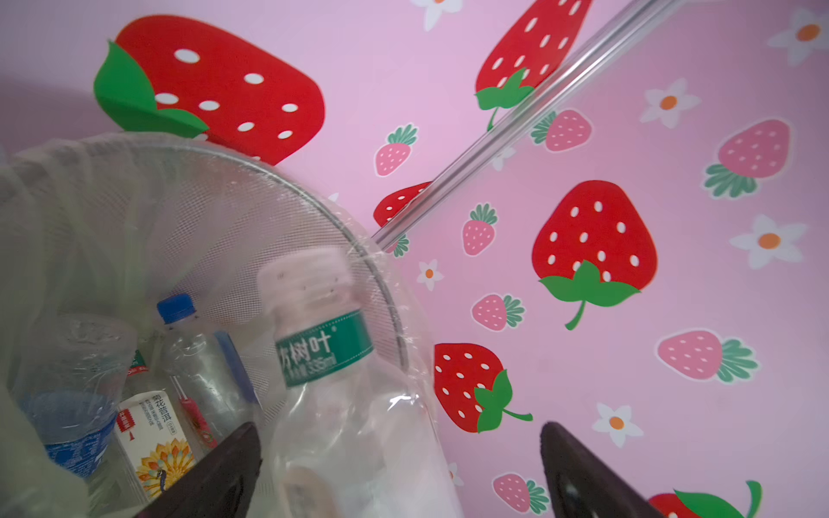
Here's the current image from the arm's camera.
If a hook dragged the peacock-label bottle at pixel <153, 444> horizontally until it lined up with the picture's centre, would it move left or right?
Answer:
right
To remove the blue-capped bottle at pixel <188, 354> from the shot by discarding one half, right or left, which half goes?
Answer:
left
If a tool sits on the right side of the blue-capped bottle at pixel <188, 354> in the camera's view and pushes it sideways, will the blue-capped bottle at pixel <188, 354> move away from the gripper?
Answer:
yes
